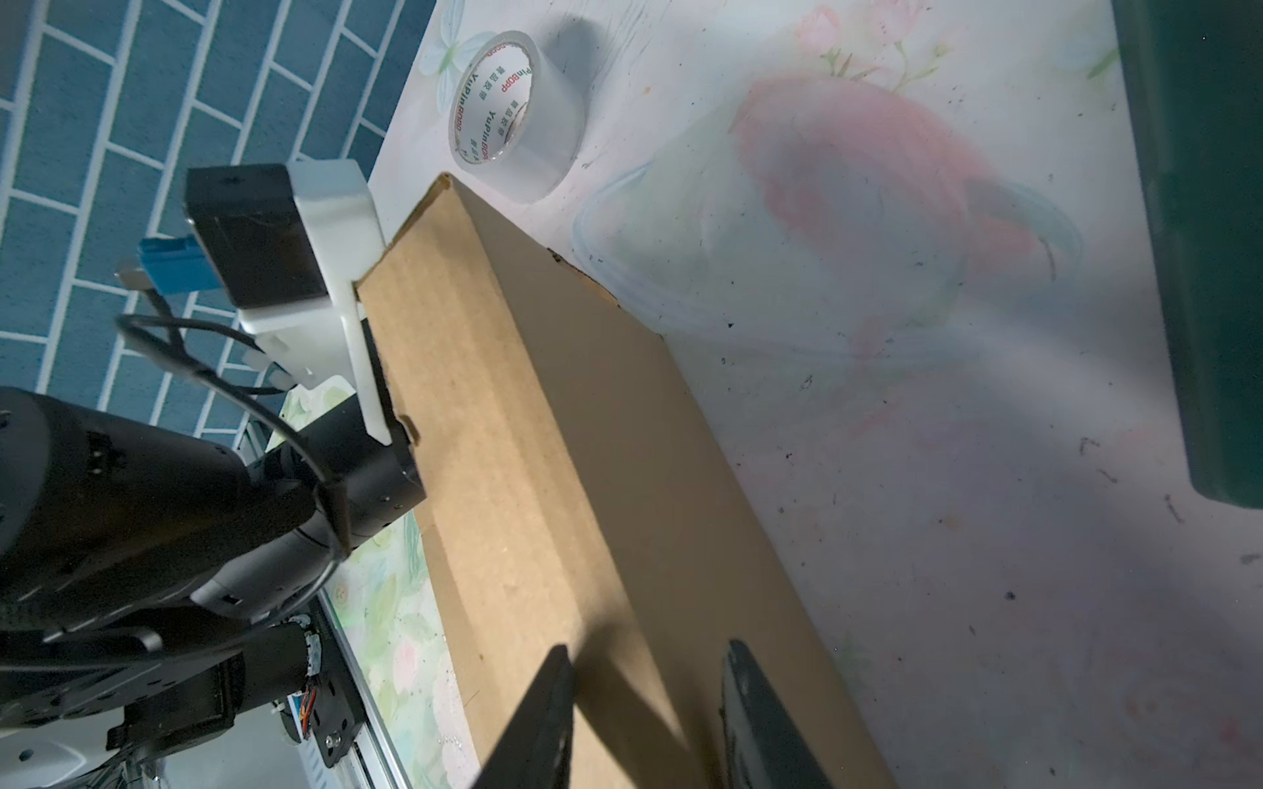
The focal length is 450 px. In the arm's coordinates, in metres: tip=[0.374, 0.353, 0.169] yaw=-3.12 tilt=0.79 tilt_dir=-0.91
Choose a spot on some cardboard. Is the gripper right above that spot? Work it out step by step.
Cardboard: at (594, 540)
Spot straight below the gripper: (637, 668)
Gap right in the picture ≈ -0.009 m
Gap up in the picture ≈ 0.024 m
Picture right, in the arm's axes = (cos(yaw), sin(yaw)) = (cos(-3.12), sin(-3.12)) = (-1.000, -0.022)
Picture up, in the arm's axes = (-sin(yaw), cos(yaw)) = (0.022, -1.000)
Move = gap right · picture right + gap up · picture up = -0.009 · (-1.000, -0.022) + 0.024 · (0.022, -1.000) = (0.010, -0.024) m
Target = tip + move = (0.374, 0.353) + (0.010, -0.024) = (0.384, 0.329) m
Length of the move = √(0.010² + (-0.024)²) = 0.026 m
Lined up (within 0.02 m)? 0.026 ≥ 0.02, so no
